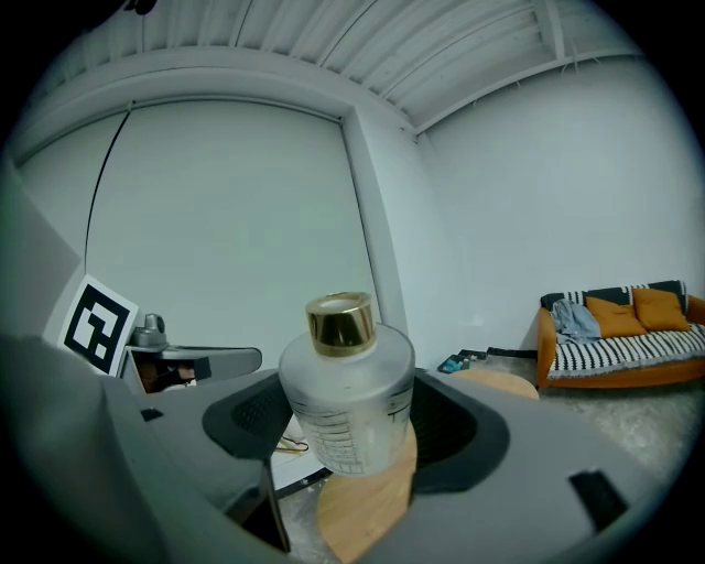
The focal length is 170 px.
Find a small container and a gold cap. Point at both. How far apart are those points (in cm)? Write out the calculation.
Small container: at (346, 402), depth: about 6.5 cm
Gold cap: at (338, 321), depth: about 7.4 cm
Offset in the image plane: about 3.6 cm
Depth offset = 7.4 - 6.5 = 0.9 cm
Total distance = sqrt(offset in the image plane^2 + depth offset^2) = sqrt(3.6^2 + 0.9^2) = 3.7 cm
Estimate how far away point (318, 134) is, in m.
1.046
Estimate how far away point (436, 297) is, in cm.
131.9
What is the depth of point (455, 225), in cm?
158.1
